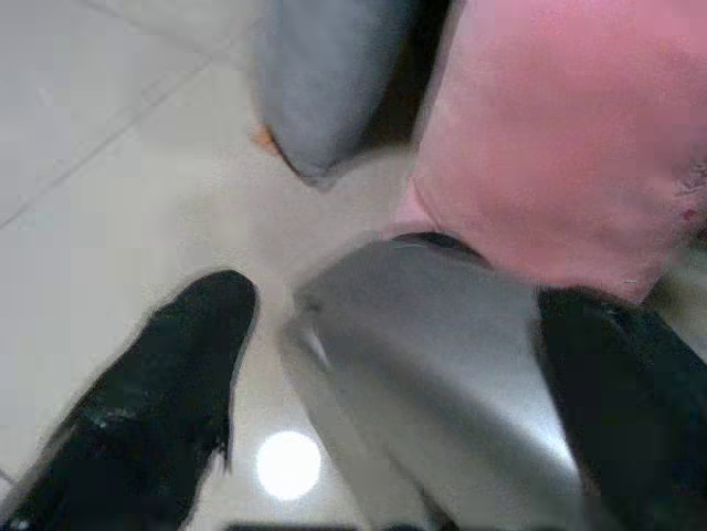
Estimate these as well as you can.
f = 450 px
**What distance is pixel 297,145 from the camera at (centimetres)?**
Depth: 56.3 cm.

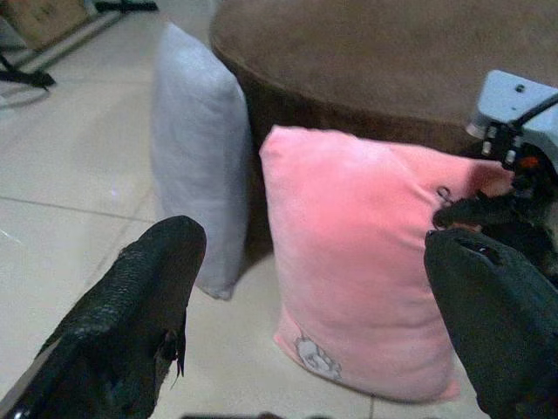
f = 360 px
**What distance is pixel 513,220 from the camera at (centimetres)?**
Depth: 29.9 cm.

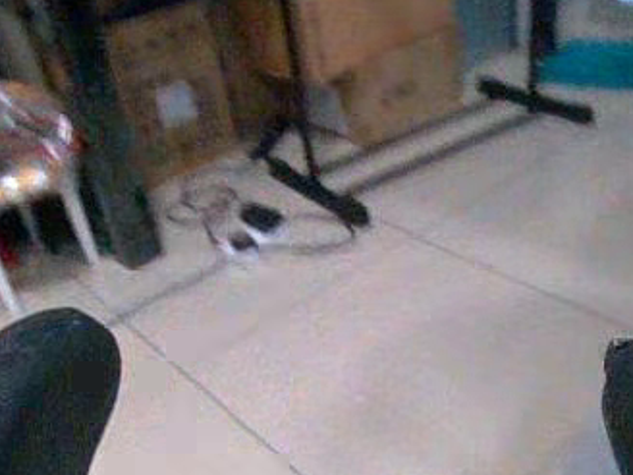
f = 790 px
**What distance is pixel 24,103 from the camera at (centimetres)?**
Depth: 144.3 cm.

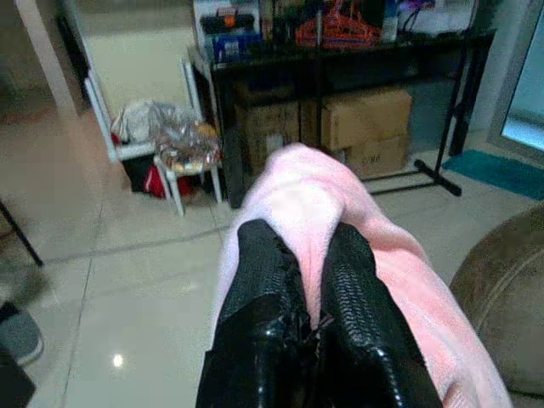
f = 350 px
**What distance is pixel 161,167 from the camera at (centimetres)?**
Depth: 169.9 cm.

